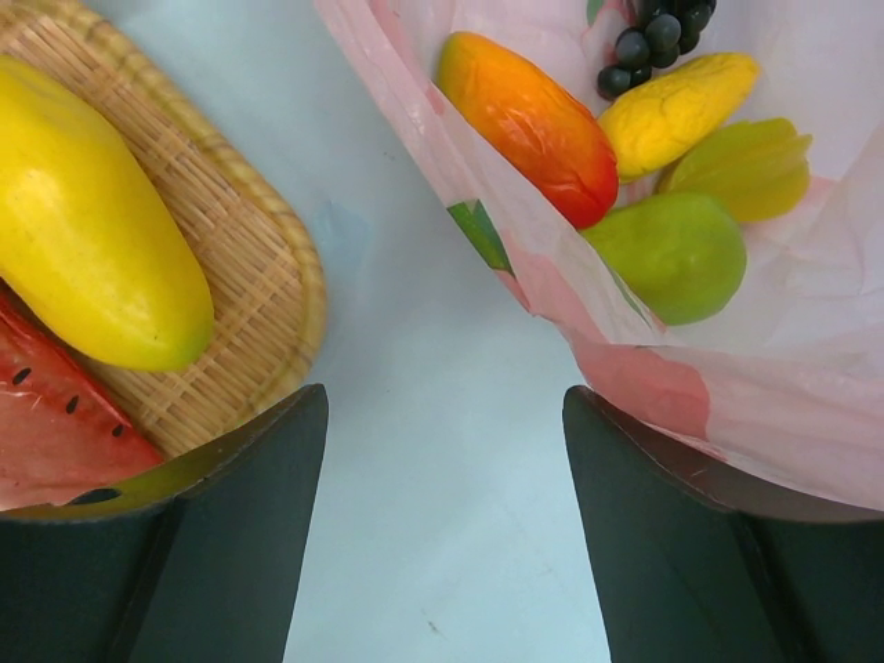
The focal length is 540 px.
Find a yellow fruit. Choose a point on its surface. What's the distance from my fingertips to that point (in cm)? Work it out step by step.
Where the fingertips would meet: at (436, 390), depth ≈ 14.9 cm
Yellow fruit: at (677, 108), depth ≈ 28.7 cm
Ahead = object depth − fingertip depth = 28.7 − 14.9 = 13.8 cm
Right of the fingertips ≈ 12.9 cm
Down from the fingertips ≈ -13.6 cm
Straight-line distance = √(ahead² + right² + down²) = √(13.8² + 12.9² + (-13.6)²) = 23.3 cm
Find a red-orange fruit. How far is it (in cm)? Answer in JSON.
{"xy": [532, 123], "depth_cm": 24.7}
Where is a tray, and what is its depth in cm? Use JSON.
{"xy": [235, 297], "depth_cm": 22.1}
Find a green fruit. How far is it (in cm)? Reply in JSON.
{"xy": [677, 252], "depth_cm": 26.4}
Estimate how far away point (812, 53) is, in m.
0.29
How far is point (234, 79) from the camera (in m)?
0.24
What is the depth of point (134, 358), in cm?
17.4
